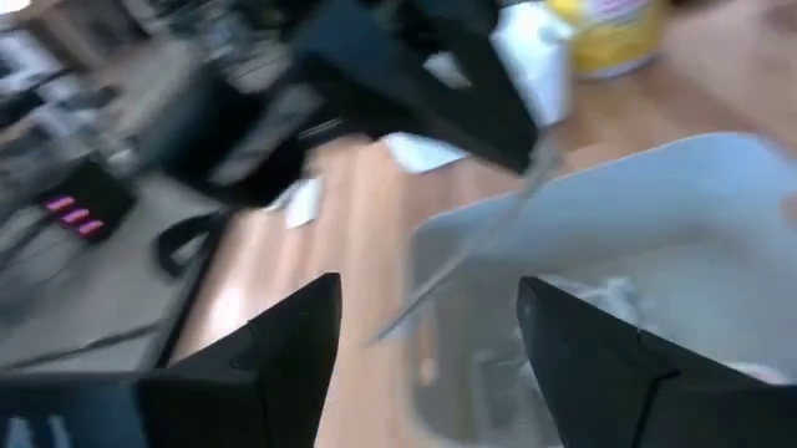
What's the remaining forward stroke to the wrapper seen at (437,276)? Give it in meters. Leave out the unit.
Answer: 0.143
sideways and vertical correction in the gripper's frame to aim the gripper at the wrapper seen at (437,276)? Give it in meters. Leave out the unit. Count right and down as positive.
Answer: 0.013, 0.066
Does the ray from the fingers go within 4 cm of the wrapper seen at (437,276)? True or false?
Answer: False.
